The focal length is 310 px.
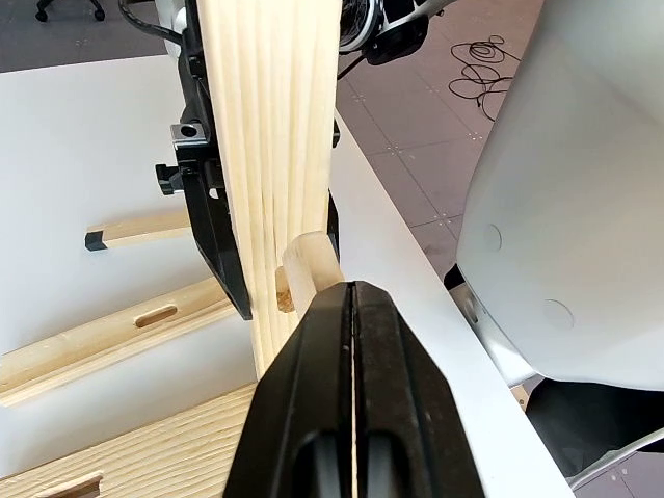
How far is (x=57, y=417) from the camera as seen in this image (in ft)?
0.71

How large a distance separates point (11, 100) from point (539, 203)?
61.1 cm

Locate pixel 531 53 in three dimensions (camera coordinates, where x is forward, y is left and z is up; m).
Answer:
(0.174, -0.108, 0.106)

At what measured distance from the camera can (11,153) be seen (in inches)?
14.56

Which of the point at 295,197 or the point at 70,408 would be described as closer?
the point at 295,197

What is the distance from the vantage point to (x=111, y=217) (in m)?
0.33

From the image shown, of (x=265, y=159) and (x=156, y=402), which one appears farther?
(x=156, y=402)

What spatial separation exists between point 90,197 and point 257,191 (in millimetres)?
314

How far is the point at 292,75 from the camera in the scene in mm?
101

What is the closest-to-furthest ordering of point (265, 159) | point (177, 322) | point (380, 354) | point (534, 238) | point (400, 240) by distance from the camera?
point (380, 354)
point (265, 159)
point (534, 238)
point (177, 322)
point (400, 240)

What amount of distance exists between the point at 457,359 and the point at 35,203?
1.429 feet

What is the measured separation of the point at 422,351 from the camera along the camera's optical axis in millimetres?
66

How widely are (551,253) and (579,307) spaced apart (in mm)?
34

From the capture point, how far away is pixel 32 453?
0.662 feet

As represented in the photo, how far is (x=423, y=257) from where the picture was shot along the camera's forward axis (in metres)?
0.33

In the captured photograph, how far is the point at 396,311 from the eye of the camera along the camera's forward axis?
0.08 m

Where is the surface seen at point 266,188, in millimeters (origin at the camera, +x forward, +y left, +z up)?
(120, 24, 22)

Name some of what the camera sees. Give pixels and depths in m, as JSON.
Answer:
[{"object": "held leg", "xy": [271, 135], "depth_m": 0.110}, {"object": "round crossbar", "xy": [310, 264], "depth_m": 0.107}]
